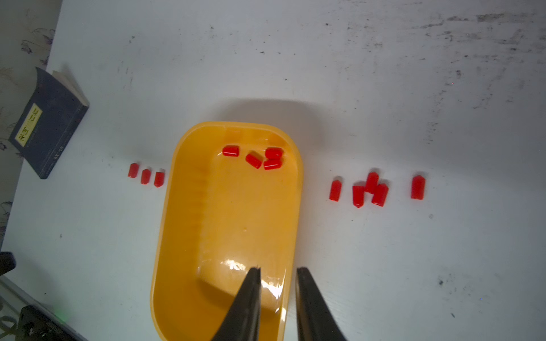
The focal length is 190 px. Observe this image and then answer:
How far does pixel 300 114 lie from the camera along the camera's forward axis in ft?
0.852

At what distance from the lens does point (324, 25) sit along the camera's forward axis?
26.2cm

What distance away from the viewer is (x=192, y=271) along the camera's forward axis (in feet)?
0.896

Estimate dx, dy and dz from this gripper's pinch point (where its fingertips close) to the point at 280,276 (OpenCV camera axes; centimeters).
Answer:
(0.8, 7.6, 15.0)

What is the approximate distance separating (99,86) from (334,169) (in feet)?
1.559

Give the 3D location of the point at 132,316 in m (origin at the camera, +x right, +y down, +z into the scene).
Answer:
(-0.228, 0.223, 0.309)

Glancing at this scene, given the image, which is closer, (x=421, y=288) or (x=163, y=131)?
(x=421, y=288)

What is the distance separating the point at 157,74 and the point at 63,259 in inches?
14.77

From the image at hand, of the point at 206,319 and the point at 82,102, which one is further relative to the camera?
the point at 82,102

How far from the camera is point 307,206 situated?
246 millimetres

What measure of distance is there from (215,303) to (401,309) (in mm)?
223

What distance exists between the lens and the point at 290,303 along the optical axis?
0.242m

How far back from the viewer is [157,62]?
34.4 centimetres

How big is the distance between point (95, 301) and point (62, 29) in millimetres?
554

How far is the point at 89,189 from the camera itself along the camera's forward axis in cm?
36.4

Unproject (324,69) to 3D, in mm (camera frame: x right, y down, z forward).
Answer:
(68, -124, 256)

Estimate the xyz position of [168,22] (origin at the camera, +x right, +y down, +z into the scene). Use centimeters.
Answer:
(-19.0, -24.7, 34.5)

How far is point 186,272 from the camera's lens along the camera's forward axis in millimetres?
266

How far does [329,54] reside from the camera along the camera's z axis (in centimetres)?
25.6

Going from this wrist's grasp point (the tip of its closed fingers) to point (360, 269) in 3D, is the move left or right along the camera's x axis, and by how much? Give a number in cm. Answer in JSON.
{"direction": "right", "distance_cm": 10.0}

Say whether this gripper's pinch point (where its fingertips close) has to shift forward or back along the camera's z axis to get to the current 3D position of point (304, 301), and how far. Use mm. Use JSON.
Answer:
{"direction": "back", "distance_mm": 23}

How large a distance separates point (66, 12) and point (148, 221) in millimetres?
513

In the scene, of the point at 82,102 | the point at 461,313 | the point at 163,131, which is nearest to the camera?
the point at 461,313

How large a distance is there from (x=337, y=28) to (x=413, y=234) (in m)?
0.257

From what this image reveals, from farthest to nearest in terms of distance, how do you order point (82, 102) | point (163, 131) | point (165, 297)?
point (82, 102) > point (163, 131) > point (165, 297)

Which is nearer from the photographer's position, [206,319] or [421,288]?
[421,288]

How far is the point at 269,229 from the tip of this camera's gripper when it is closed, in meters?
0.161
